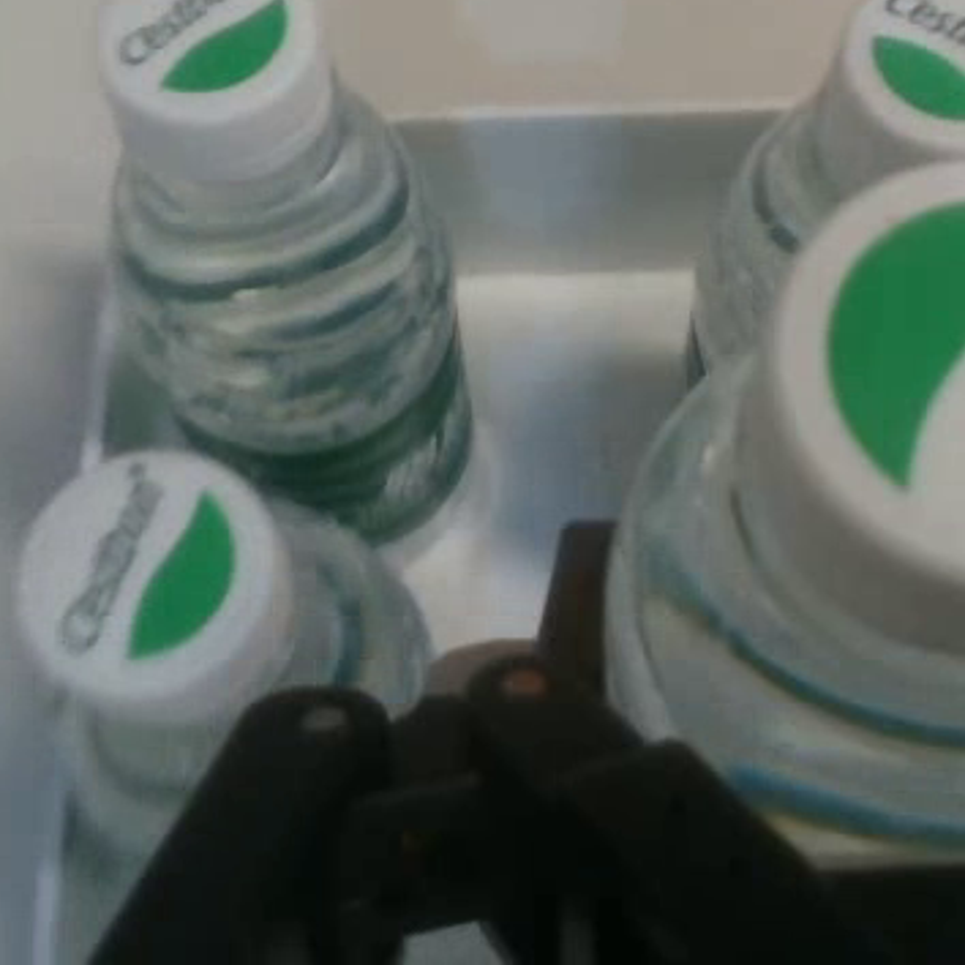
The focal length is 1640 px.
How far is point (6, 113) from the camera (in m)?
0.44
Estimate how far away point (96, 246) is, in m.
0.43
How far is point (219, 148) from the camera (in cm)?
23.4
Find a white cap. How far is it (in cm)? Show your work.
Location: (211, 44)
Opposite edges: (109, 96), (318, 36)
Size in the image = √((318 − 109)² + (96 − 36)²) = 217 px
Physical size ≈ 3.0 cm
Depth = focal length × physical size ÷ size in the image = 1640 × 3.0 ÷ 217 = 22.7 cm
